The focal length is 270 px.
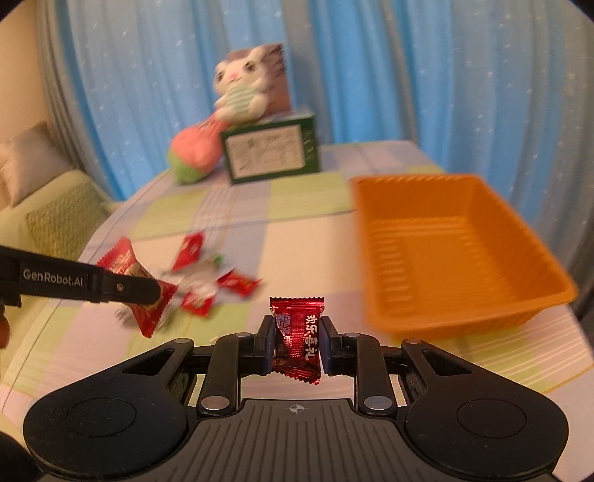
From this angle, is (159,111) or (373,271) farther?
(159,111)

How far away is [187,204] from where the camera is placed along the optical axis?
1.846 ft

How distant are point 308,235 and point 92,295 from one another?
329 mm

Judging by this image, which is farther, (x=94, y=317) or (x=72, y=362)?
(x=94, y=317)

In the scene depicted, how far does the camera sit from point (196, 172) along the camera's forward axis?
0.64 m

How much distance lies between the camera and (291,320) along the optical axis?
0.14 m

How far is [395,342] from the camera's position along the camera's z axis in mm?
246

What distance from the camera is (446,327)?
18.5 cm

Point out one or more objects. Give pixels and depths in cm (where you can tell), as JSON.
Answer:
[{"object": "dark red candy packet", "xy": [297, 333], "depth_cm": 13.6}, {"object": "cushion", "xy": [26, 163]}, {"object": "empty orange tray", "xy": [463, 255], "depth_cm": 32.6}]

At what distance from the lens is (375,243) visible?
372 millimetres

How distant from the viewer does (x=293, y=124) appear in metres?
0.53

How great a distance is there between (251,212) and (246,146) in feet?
0.56

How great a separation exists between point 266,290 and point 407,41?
31.34 inches

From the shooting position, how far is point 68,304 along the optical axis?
35.7 cm

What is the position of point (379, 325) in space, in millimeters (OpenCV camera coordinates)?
(61, 50, 193)

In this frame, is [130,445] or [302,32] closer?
[130,445]

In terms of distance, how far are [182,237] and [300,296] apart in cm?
26.3

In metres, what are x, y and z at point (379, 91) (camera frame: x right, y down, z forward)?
(0.258, -0.513, 0.726)
